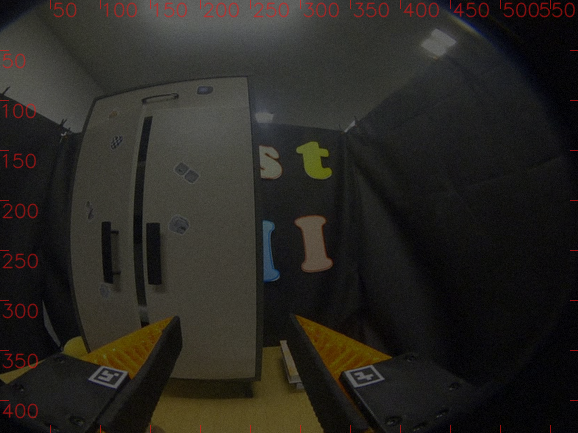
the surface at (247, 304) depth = 448 mm
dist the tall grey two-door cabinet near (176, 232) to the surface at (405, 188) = 913 mm
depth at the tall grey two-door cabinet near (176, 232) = 425 mm
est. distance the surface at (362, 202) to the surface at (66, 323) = 1908 mm
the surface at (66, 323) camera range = 658 mm
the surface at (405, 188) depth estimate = 902 mm
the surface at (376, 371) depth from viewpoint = 71 mm
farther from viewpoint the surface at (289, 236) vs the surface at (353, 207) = The surface at (353, 207)
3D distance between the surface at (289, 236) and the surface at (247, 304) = 622 mm
